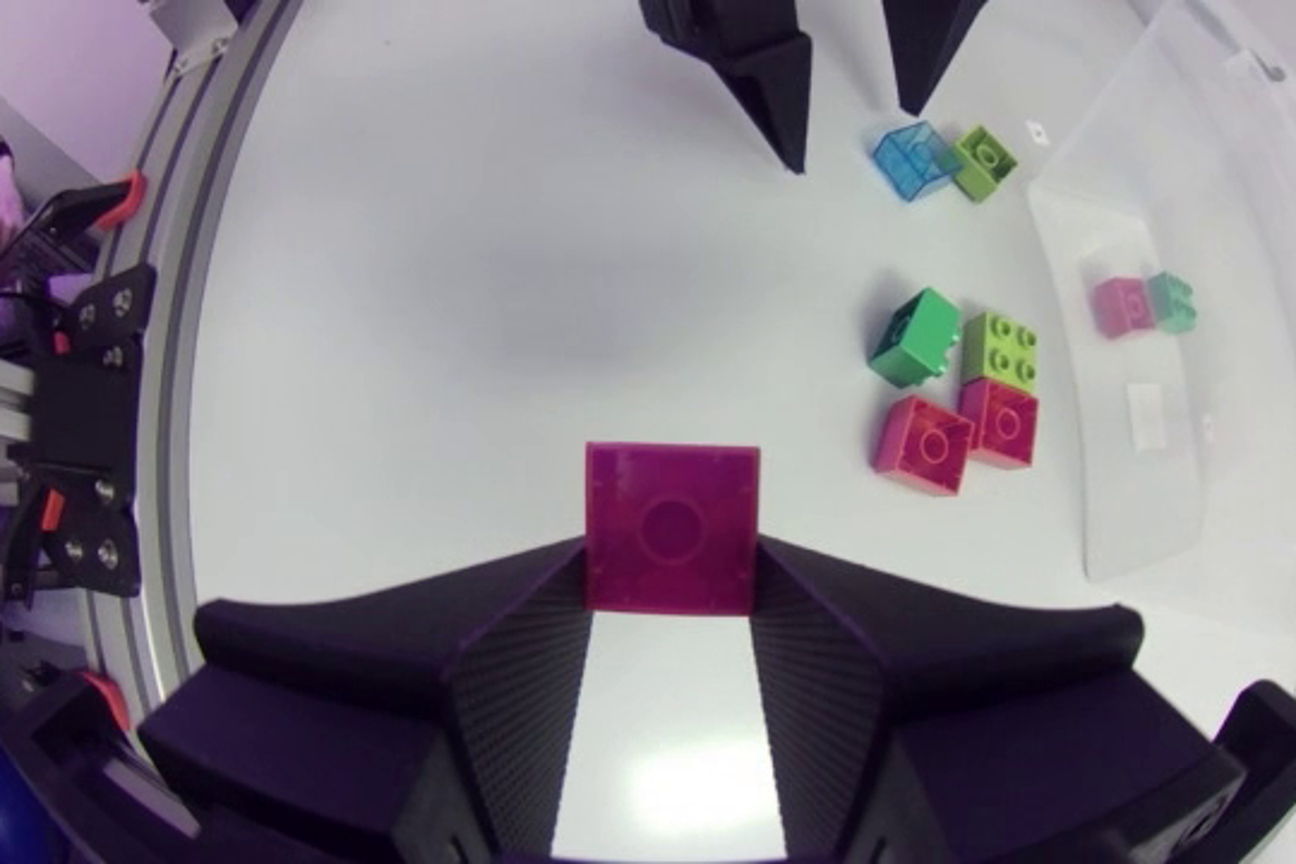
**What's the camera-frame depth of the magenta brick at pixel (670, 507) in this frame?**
3.8in.

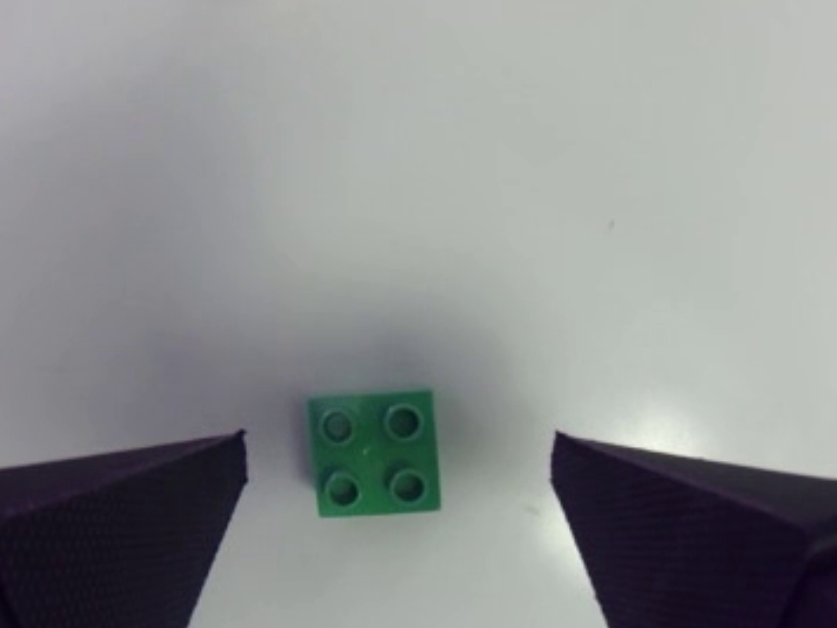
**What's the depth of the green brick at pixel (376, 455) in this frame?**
5.1in.

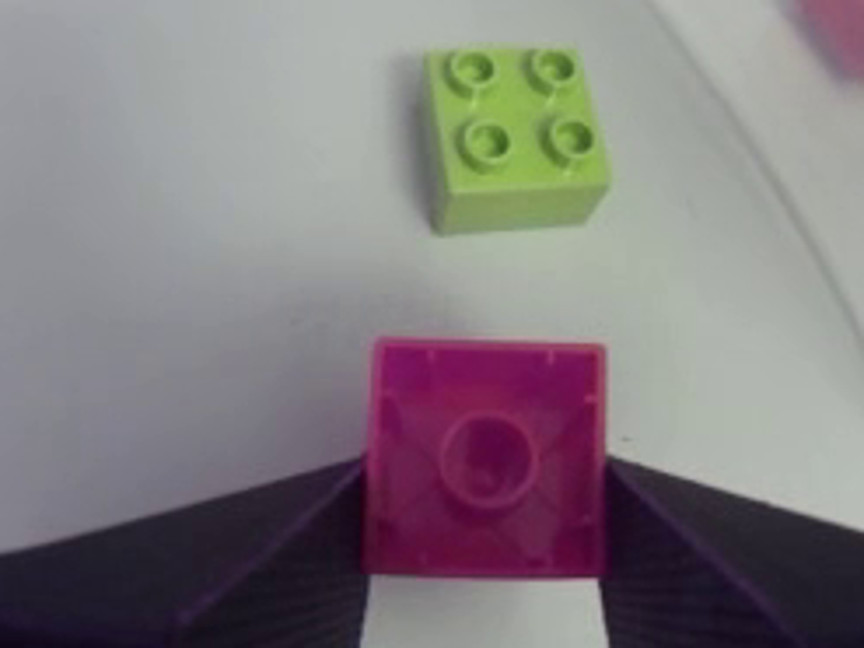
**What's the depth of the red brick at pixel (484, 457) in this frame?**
4.1in.

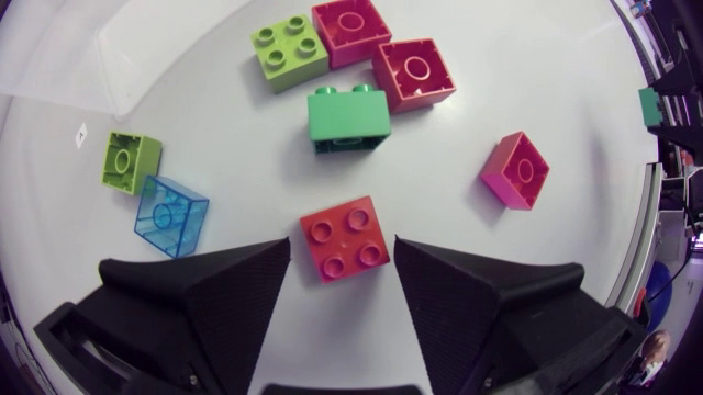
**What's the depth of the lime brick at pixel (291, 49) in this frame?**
4.2in.

